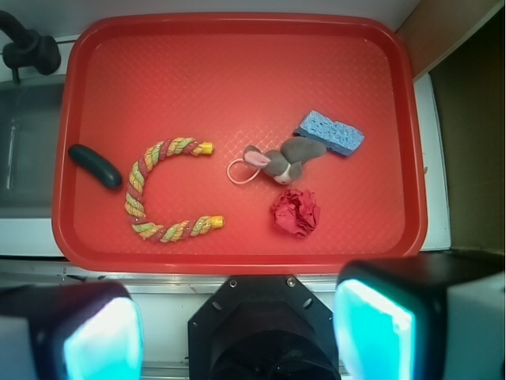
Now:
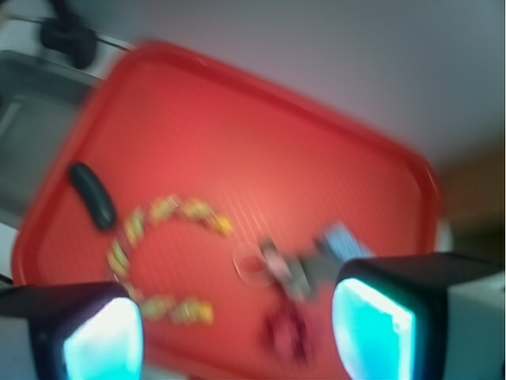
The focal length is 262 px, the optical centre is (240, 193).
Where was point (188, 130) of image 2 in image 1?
[150, 83]
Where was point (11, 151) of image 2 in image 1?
[23, 160]
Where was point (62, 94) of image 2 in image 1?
[42, 100]
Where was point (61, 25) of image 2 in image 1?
[17, 45]
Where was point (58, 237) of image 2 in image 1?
[84, 208]
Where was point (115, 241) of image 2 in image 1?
[127, 194]
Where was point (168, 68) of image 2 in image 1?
[114, 40]
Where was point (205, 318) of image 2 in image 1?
[219, 226]
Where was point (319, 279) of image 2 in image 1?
[299, 159]
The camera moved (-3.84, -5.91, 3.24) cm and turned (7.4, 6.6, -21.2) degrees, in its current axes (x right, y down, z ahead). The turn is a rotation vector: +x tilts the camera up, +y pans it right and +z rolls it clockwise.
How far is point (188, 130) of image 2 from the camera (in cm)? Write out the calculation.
Match in image 1: (150, 83)
Lens distortion: small
With the camera's turn undone = (150, 83) rotated by (-7.4, -6.6, 21.2) degrees = (161, 87)
Disparity in y = 87 - 130 = -43 px
Pixels from centre = 87 - 193 = -106 px
Depth = (focal length × move down - pixels from centre × move ahead) / disparity = (262 × (-5.91) - (-106) × 3.24) / (-43) = (-1548.42 - (-343.44)) / (-43) = -1204.98 / (-43) = 28.0 cm
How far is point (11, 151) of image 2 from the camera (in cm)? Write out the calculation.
Match in image 1: (23, 160)
Lens distortion: too large to triangulate
Depth by eye ≈ 23.9 cm
